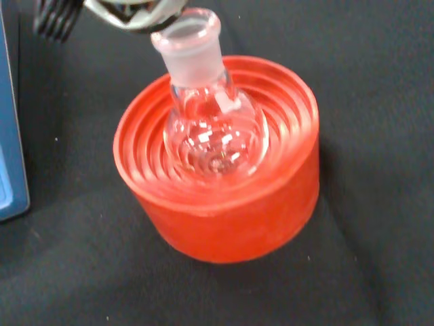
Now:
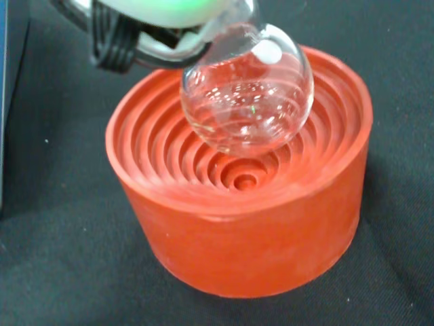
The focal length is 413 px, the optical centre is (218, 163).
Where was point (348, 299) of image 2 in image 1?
[309, 257]
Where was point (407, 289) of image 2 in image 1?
[352, 248]
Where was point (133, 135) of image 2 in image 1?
[134, 144]
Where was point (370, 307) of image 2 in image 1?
[324, 263]
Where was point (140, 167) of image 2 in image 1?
[142, 173]
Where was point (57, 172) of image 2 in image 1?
[70, 167]
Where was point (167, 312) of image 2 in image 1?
[174, 277]
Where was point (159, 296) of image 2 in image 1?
[166, 266]
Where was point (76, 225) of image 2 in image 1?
[93, 213]
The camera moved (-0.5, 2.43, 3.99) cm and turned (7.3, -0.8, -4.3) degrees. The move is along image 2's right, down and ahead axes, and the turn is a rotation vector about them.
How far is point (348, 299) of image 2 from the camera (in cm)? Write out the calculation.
Match in image 1: (309, 257)
Lens distortion: small
Corrected for the turn = (309, 257) rotated by (-7.3, 0.8, 4.3) degrees = (309, 322)
Shift in x = 309 - 348 = -39 px
Pixels from centre = 309 - 218 = 91 px
Depth = (focal length * move right - pixels from centre * move ahead) / shift = (413 * (-0.5) - 91 * 3.99) / (-39) = (-206.5 - 363.09) / (-39) = -569.59 / (-39) = 14.6 cm
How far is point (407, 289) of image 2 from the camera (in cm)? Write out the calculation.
Match in image 1: (352, 248)
Lens distortion: small
Corrected for the turn = (352, 248) rotated by (-7.3, 0.8, 4.3) degrees = (354, 316)
Shift in x = 354 - 407 = -53 px
Pixels from centre = 354 - 218 = 136 px
Depth = (focal length * move right - pixels from centre * move ahead) / shift = (413 * (-0.5) - 136 * 3.99) / (-53) = (-206.5 - 542.64) / (-53) = -749.14 / (-53) = 14.1 cm
